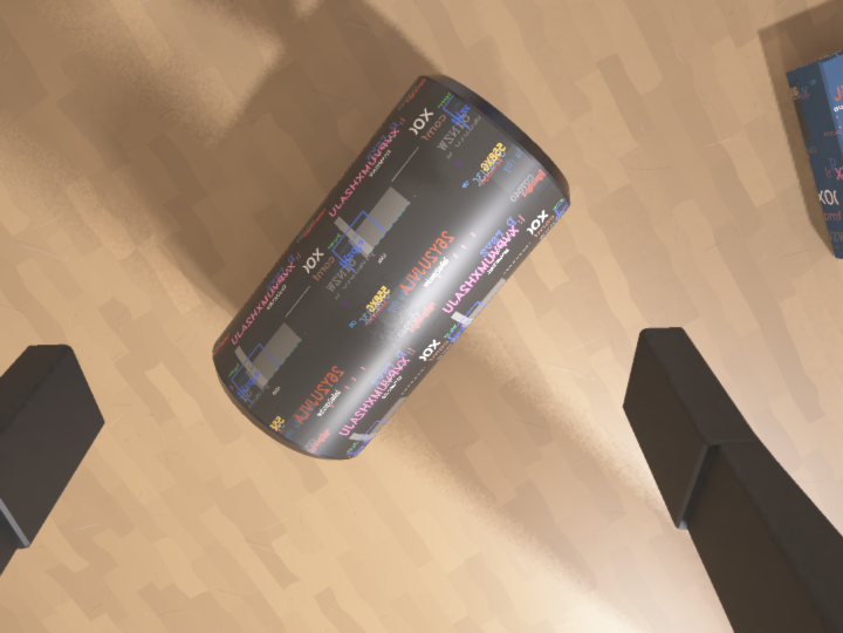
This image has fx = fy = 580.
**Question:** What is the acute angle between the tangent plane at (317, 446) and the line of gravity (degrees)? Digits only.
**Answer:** 62

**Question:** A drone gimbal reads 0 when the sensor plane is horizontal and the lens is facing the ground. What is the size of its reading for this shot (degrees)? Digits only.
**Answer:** 12

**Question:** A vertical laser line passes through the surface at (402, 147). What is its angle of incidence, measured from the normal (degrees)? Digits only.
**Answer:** 42

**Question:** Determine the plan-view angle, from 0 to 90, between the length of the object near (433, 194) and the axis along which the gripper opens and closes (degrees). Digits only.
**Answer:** 49

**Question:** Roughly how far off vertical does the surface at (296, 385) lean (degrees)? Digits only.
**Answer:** 85

